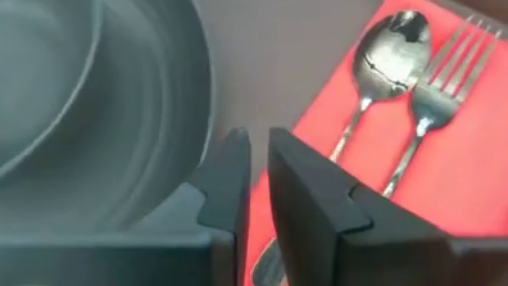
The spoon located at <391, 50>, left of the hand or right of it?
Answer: right
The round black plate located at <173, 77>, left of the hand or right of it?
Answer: left
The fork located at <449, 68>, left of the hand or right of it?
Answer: right
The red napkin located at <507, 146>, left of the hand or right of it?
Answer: right
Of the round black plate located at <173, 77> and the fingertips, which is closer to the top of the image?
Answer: the round black plate located at <173, 77>
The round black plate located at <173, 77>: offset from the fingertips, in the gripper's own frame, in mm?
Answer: 35 mm to the left; 23 mm down; 129 mm forward
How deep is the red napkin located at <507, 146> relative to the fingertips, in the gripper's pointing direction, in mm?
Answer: 100 mm
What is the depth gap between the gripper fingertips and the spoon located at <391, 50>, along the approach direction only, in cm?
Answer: 14.1 cm
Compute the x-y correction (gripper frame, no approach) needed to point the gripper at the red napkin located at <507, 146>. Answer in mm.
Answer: 145 mm to the right; 52 mm down
